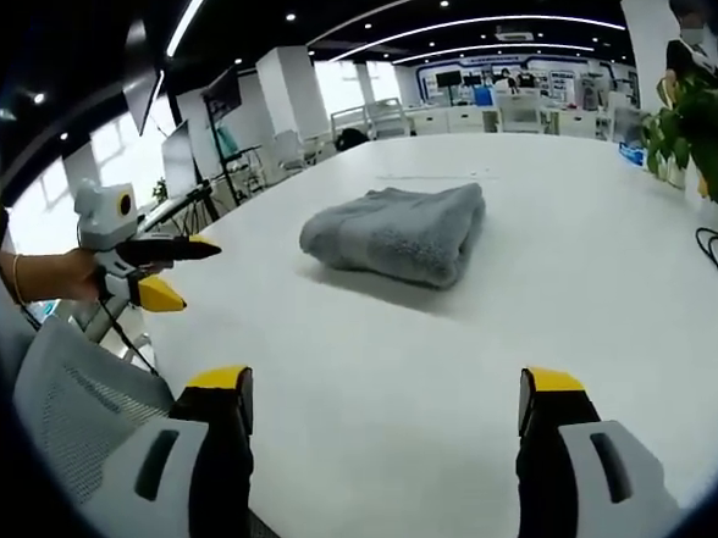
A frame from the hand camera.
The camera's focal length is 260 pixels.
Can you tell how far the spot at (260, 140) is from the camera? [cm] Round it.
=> 437
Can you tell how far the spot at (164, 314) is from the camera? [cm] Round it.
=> 35
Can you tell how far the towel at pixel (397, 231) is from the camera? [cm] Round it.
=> 24
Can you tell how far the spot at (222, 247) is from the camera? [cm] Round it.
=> 51
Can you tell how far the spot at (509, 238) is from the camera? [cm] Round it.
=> 27
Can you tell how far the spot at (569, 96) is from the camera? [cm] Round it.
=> 189
